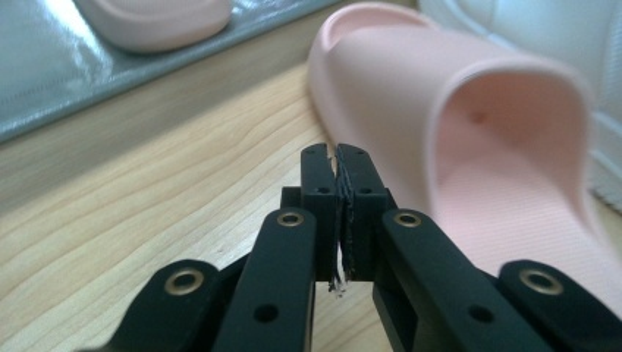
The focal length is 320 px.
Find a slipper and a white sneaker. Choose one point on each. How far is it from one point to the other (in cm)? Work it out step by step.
Slipper: pixel (147, 25), depth ≈ 19.0 cm
White sneaker: pixel (568, 30), depth ≈ 17.7 cm
Gap in the image plane ≈ 24.3 cm
Depth gap = 19.0 − 17.7 = 1.3 cm
Straight-line distance = √(gap in the image plane² + depth gap²) = √(24.3² + 1.3²) = 24.3 cm
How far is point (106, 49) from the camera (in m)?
0.215
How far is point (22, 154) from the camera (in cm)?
16.9
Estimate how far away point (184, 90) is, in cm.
20.4
